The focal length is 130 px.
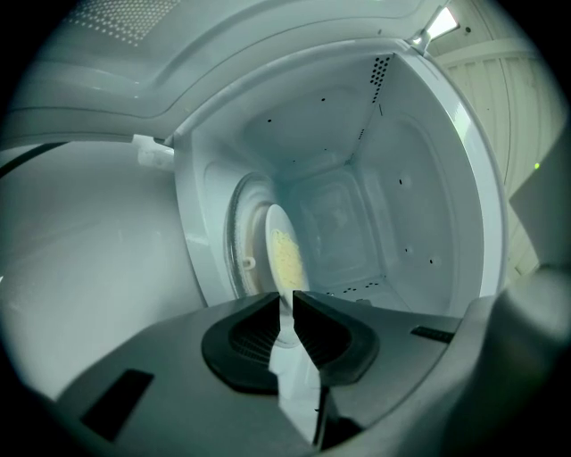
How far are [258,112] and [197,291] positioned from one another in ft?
0.530

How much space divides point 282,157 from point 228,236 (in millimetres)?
161

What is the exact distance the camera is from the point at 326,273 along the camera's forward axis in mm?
301

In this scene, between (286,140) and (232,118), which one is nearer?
(232,118)

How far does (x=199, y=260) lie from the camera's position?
88 mm

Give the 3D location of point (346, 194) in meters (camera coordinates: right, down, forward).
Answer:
(0.129, -0.072, 0.274)

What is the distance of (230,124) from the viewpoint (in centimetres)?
9.2

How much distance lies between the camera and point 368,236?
0.877ft

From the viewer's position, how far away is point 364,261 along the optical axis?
0.274 meters

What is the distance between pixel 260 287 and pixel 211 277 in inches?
1.95

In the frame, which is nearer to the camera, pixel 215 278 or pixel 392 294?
pixel 215 278

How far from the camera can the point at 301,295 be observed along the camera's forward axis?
9.3 centimetres

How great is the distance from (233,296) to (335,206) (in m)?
0.261

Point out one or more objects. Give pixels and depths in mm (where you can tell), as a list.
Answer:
- round turntable (240, 240): 106 mm
- plate (275, 224)

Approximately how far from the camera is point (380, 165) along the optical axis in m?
0.171

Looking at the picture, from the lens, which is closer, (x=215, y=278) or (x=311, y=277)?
(x=215, y=278)

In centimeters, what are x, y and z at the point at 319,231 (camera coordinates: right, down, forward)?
(7.4, 1.0, 29.8)

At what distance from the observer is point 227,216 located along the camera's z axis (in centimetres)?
10.2
